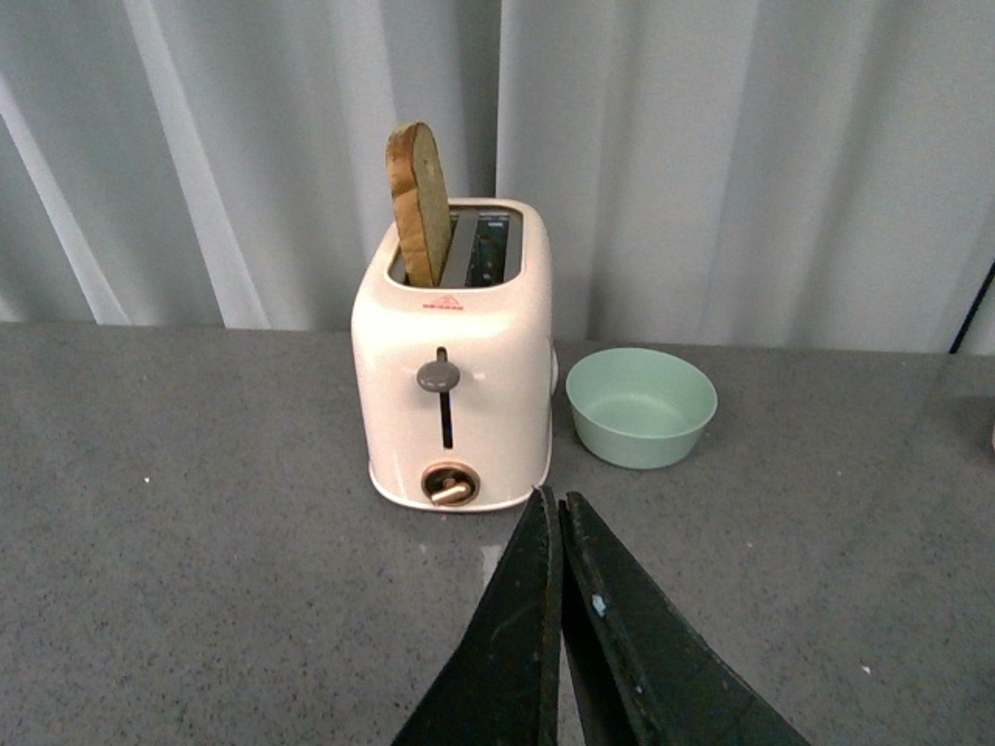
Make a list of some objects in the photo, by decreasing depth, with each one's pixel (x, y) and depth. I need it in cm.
- green bowl: [631, 407], 55.6 cm
- bread slice: [415, 177], 38.9 cm
- white toaster: [457, 376], 35.0 cm

